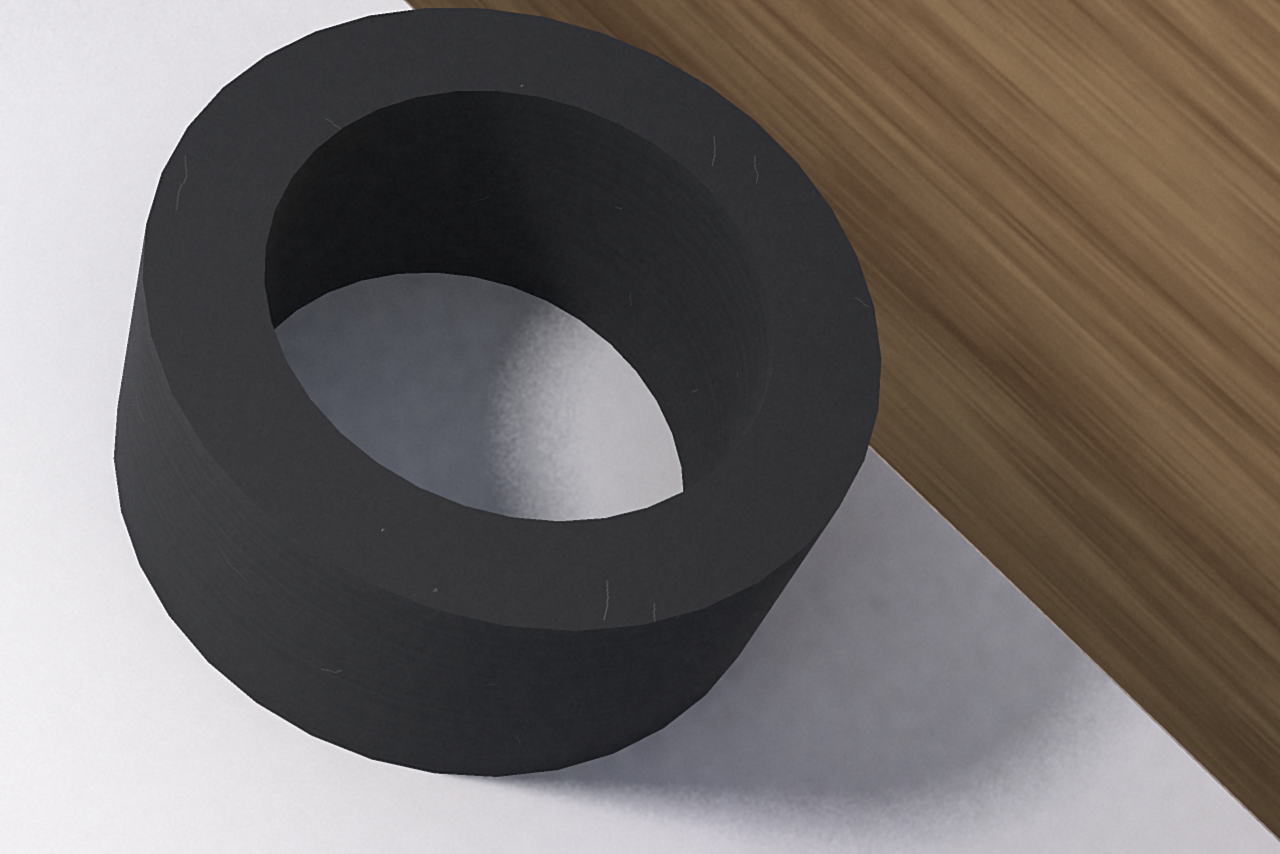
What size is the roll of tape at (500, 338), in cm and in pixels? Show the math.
Actual size ≈ 11.9 cm
Edge pixels: (282, 718), (661, 59)
Size in the image = √((661 - 282)² + (718 - 59)²) = 760 px
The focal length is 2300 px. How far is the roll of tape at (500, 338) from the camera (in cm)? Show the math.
Distance = focal length · actual size / size in the image = 2300 · 11.9 / 760 = 36.0 cm
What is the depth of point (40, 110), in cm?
38.9
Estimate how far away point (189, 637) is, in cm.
34.3
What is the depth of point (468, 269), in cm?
39.3
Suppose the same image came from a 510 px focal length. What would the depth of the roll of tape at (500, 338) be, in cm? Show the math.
Distance = focal length · actual size / size in the image = 510 · 11.9 / 760 = 8.0 cm
